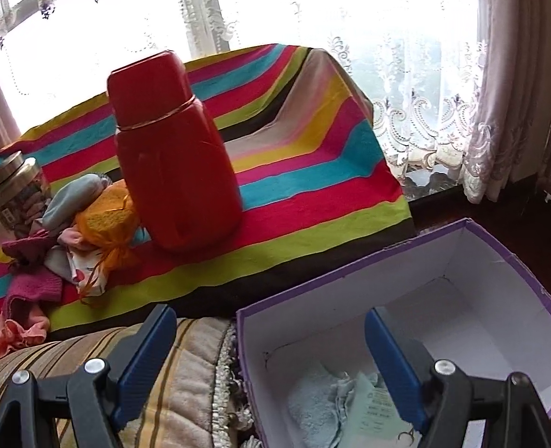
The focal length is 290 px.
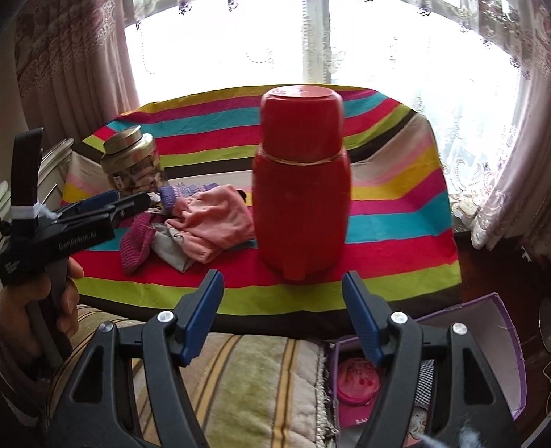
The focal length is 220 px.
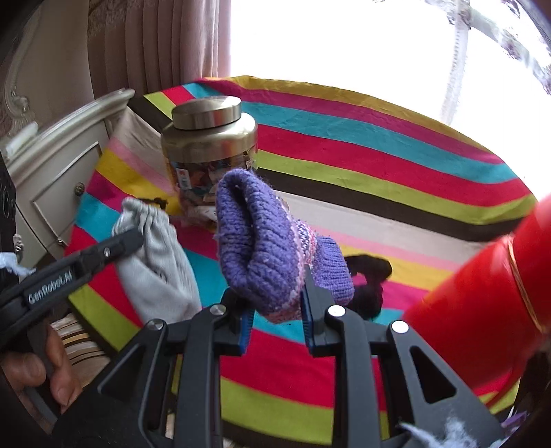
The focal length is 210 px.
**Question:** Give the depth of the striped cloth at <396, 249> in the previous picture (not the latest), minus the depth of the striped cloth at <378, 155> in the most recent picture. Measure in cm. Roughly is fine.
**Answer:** -7 centimetres

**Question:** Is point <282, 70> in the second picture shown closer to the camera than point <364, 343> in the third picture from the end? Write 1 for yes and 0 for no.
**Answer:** 0

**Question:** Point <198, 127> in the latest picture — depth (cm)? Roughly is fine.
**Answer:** 22 centimetres

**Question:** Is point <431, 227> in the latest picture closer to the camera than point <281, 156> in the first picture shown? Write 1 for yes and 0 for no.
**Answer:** 1

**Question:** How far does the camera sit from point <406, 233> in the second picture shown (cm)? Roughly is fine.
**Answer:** 34 centimetres

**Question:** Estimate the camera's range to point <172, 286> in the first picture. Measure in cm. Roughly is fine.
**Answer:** 31 centimetres

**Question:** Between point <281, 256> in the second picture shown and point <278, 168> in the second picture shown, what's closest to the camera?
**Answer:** point <278, 168> in the second picture shown

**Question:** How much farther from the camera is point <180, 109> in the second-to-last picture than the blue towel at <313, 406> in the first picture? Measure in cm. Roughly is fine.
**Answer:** 34 centimetres

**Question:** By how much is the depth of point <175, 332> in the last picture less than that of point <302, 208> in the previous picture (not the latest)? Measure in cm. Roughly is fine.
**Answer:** 16 centimetres

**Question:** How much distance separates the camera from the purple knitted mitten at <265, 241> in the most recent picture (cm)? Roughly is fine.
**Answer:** 8 centimetres

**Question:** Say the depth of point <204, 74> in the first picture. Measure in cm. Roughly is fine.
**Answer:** 64 centimetres

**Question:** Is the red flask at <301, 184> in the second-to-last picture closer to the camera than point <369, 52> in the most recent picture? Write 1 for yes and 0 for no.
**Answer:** 1

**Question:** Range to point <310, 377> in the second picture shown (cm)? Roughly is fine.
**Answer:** 19 centimetres

